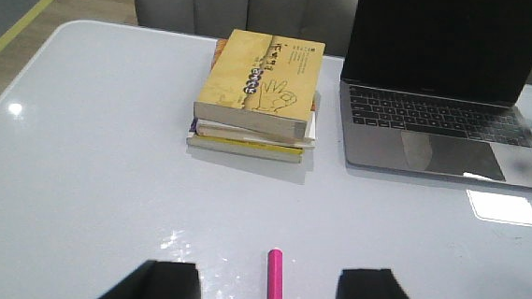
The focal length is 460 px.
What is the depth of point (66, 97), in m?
0.640
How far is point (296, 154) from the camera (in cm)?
60.0
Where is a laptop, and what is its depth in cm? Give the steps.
Position in the image: (439, 58)
Opposite edges: (340, 84), (521, 89)
Size in pixels = sqrt((521 - 340)^2 + (89 - 84)^2) = 181 px
Physical size ≈ 29.8 cm
Depth = focal length * physical size / size in pixels = 460 * 29.8 / 181 = 75.7 cm
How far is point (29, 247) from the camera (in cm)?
46.3
